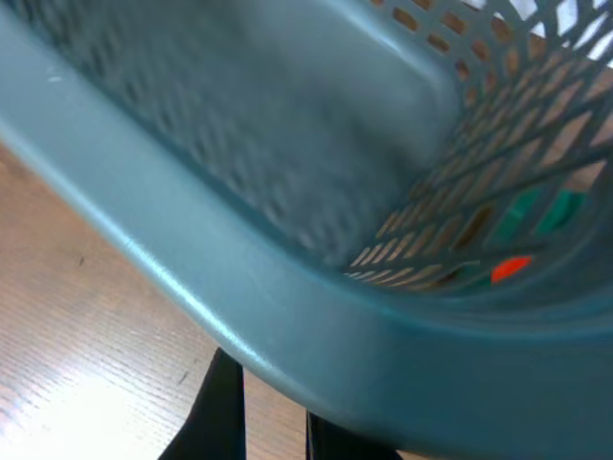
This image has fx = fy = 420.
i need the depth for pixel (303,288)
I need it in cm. 7.3 centimeters
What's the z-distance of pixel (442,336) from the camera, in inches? 2.8 inches
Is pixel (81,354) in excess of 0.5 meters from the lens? no
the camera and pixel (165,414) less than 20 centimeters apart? no
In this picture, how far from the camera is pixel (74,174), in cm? 7.9 centimeters
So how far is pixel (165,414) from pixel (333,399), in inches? 11.2 inches
